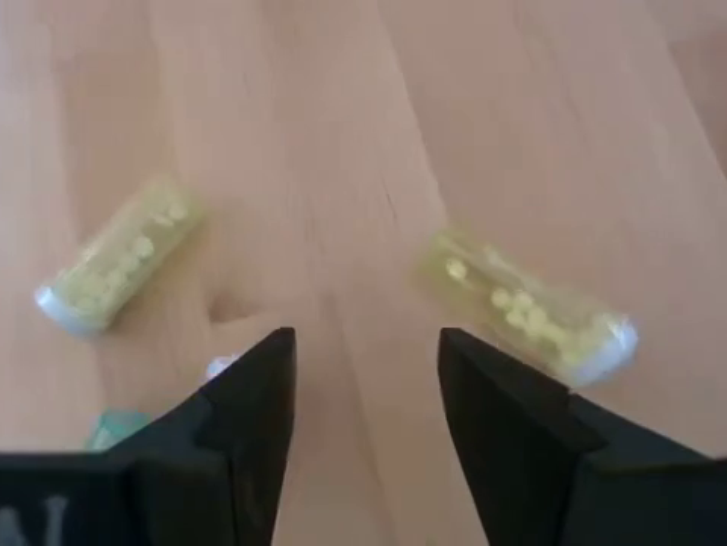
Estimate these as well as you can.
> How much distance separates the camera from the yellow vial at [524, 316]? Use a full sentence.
The photo places the yellow vial at [524, 316] at a depth of 17.4 centimetres.
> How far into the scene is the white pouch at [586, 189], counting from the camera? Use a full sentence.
I don't see a white pouch.
